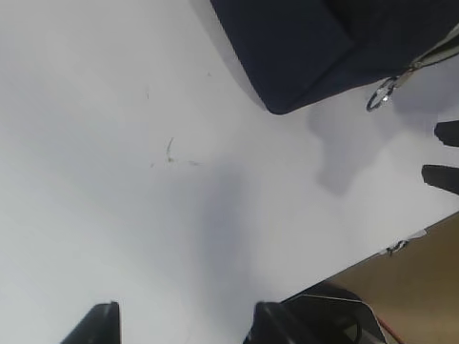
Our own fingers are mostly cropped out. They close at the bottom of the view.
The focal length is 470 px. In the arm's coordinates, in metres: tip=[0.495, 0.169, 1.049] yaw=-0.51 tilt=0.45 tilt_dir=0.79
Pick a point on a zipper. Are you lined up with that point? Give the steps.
Zipper: pixel (429, 59)
Going straight down, the gripper lands at: (141, 273)
Offset right in the image ≈ 0.170 m
Offset up in the image ≈ 0.139 m
Image right, in the arm's axes = (cos(yaw), sin(yaw)) = (cos(-0.51), sin(-0.51)) = (0.873, -0.488)
Image up, in the arm's axes = (-sin(yaw), cos(yaw)) = (0.488, 0.873)
Move = offset right × image right + offset up × image up = 0.170 × (0.873, -0.488) + 0.139 × (0.488, 0.873) = (0.216, 0.038) m
New position = tip + move = (0.495, 0.169) + (0.216, 0.038) = (0.711, 0.207) m
Length of the move = √(0.216² + 0.038²) = 0.219 m
Lined up (within 0.02 m)? 0.219 ≥ 0.02, so no
